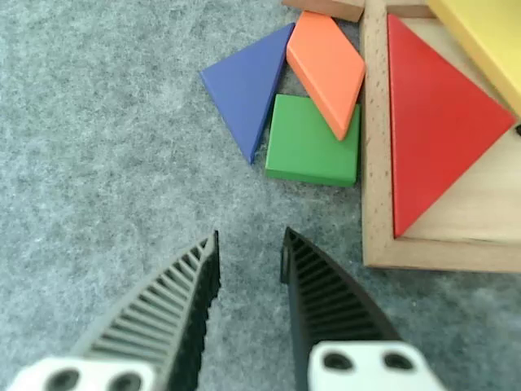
1. In this image, is the orange parallelogram narrower than 0.04 meters? True or false?
True.
2. distance camera the orange parallelogram
(Unit: meters) Reply in plain English.
The camera is 0.146 meters from the orange parallelogram.
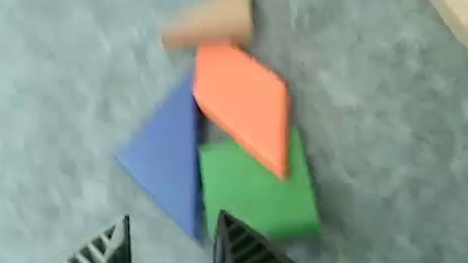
3. distance camera the dark blue triangle
(Unit: meters) Reply in plain English.
The camera is 0.178 meters from the dark blue triangle.
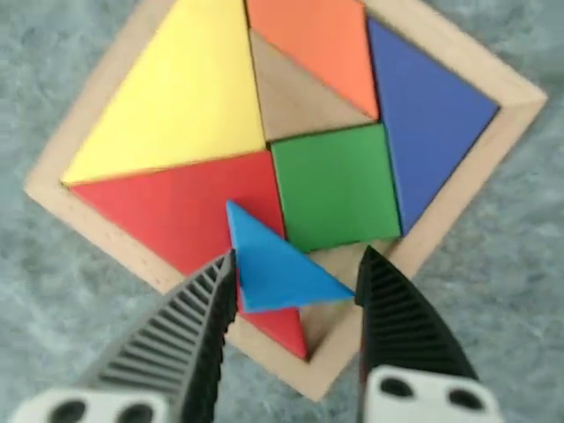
4. distance camera the red triangle near x=177, y=212
(Unit: meters) Reply in plain English.
The camera is 0.124 meters from the red triangle near x=177, y=212.
